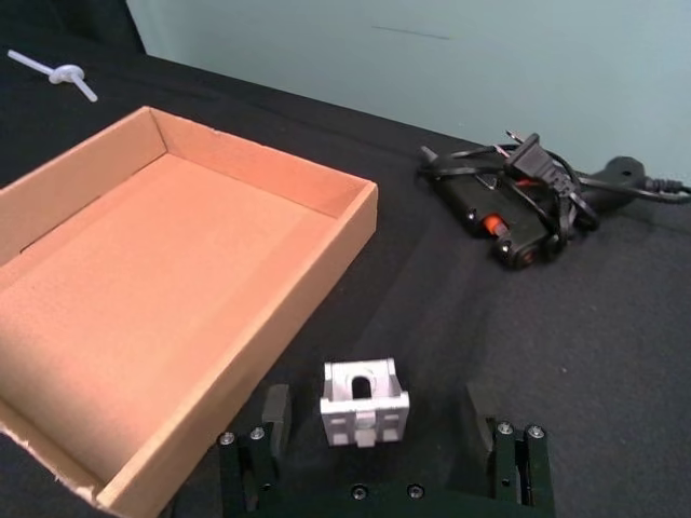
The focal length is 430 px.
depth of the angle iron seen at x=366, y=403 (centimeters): 16.7
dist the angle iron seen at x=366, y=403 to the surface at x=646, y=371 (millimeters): 152
